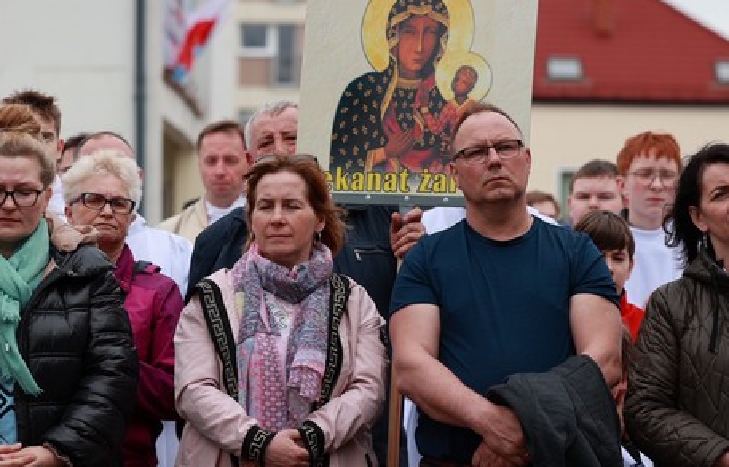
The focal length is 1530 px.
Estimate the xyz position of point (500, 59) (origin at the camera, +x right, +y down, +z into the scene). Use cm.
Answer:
(54, -69, 602)

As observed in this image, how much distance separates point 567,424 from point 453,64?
69.3 inches

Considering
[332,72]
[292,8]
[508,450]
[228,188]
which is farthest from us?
[292,8]

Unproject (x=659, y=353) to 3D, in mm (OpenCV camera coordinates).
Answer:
(1053, 427, 5437)

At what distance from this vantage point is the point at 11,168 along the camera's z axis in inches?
211

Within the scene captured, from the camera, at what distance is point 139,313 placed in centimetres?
587

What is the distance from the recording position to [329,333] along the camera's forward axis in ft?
17.7

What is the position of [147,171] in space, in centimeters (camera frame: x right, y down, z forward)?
(-246, -71, 1731)

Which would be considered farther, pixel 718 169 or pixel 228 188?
pixel 228 188

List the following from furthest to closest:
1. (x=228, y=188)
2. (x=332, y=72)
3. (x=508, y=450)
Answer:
(x=228, y=188) > (x=332, y=72) > (x=508, y=450)

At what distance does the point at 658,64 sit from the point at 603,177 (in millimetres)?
29141

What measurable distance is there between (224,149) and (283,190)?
3.25 meters

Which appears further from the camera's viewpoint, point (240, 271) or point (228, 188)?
point (228, 188)

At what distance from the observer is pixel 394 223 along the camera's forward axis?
6.09 meters

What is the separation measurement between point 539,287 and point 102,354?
1529mm

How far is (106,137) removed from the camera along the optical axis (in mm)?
7405

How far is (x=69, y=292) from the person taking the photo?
5313 millimetres

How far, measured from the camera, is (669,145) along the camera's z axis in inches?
326

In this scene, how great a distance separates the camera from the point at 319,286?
5.51 metres

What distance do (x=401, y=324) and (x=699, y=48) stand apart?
34.1 meters

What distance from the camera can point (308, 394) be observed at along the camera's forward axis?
525cm

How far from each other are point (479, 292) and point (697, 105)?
31.7m
